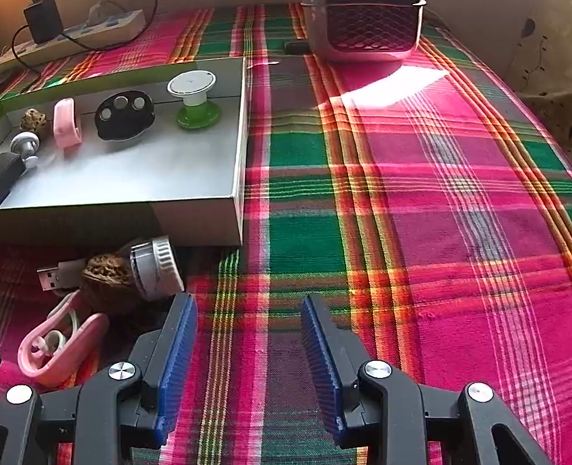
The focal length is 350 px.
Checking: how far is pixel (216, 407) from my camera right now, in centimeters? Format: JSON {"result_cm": 13}
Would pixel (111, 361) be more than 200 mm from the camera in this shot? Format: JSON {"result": false}
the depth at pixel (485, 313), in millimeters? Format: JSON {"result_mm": 150}
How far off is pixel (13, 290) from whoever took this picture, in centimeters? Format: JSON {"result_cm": 15}
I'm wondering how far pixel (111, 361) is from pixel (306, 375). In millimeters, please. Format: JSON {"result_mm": 86}
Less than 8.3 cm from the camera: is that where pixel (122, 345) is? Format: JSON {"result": false}
